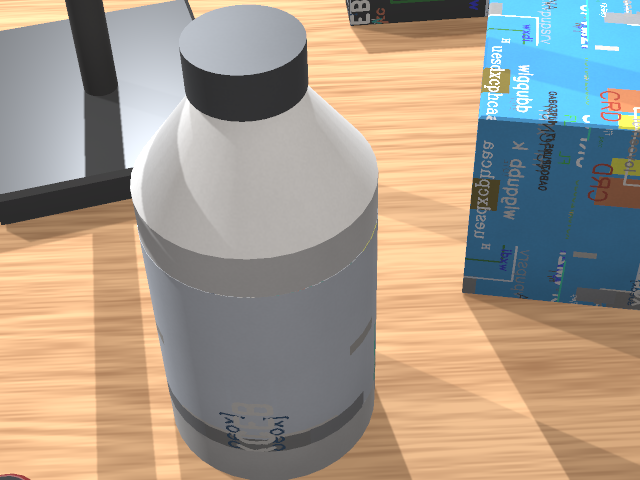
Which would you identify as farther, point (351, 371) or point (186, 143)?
point (351, 371)

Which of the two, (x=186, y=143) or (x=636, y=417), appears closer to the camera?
(x=186, y=143)

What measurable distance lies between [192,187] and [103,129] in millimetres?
177

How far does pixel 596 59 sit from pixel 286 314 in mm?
141

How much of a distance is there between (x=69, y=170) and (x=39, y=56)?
0.081 metres

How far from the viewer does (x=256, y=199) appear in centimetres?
25.5

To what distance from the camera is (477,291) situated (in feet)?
1.222

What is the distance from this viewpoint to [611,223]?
0.342 metres

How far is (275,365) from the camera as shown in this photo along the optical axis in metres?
0.285

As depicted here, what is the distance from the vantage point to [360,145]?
0.912 ft

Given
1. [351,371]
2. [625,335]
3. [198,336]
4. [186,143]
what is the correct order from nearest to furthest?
[186,143], [198,336], [351,371], [625,335]

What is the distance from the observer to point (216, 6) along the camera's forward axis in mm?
516

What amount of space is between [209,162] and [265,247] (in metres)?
0.024

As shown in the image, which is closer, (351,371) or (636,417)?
(351,371)

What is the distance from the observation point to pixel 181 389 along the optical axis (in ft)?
1.012

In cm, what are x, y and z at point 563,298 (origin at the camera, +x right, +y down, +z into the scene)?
(8.3, 2.0, 36.8)

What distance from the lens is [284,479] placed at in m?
0.321

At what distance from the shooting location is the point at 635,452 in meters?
0.326

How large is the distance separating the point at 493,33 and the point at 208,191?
5.52 inches

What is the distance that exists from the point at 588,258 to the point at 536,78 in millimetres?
63

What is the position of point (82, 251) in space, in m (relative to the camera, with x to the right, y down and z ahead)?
(-0.087, 0.004, 0.395)

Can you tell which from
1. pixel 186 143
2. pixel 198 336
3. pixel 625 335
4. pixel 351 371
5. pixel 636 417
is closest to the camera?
pixel 186 143

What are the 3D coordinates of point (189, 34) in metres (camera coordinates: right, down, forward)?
(-0.031, -0.049, 0.254)
